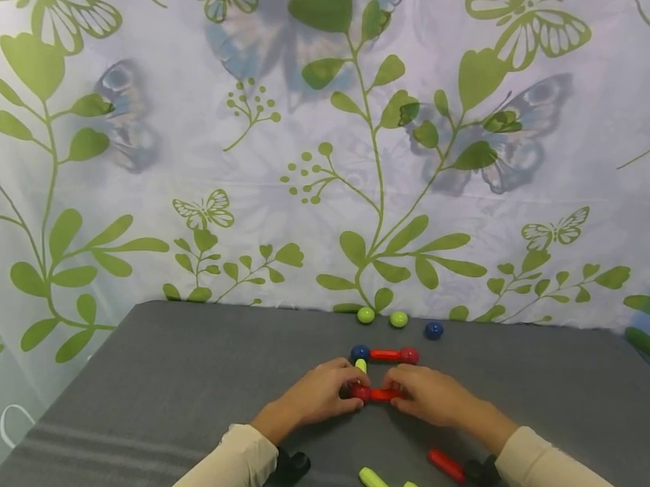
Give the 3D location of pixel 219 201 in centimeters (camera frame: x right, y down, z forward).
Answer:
(-18.1, -8.0, 64.3)

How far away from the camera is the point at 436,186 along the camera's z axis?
60.3 centimetres

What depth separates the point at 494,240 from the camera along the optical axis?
632mm

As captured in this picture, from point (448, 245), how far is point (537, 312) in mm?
288

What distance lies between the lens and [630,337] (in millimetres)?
730

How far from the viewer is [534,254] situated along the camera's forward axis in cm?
64.9

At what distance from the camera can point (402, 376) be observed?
52.5cm

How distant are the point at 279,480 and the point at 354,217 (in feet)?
1.451

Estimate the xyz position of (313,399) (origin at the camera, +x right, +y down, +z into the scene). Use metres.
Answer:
(-0.015, 0.230, 0.487)

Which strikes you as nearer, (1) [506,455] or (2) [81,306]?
(1) [506,455]

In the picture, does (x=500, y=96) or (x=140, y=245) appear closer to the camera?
(x=500, y=96)

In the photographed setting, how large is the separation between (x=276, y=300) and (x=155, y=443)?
344 mm

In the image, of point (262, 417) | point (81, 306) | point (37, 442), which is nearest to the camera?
point (262, 417)

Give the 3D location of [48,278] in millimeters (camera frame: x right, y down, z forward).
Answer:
(-462, 65, 633)

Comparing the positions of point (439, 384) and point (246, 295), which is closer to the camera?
point (439, 384)

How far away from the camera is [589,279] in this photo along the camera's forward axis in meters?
0.685

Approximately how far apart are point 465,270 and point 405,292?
0.125 m

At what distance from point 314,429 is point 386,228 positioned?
1.227ft

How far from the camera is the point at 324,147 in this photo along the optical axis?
0.586 m

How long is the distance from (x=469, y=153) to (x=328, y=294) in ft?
1.308

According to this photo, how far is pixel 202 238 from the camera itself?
0.700 meters

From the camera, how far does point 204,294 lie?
0.787 meters

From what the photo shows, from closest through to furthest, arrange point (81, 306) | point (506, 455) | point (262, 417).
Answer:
point (506, 455) → point (262, 417) → point (81, 306)
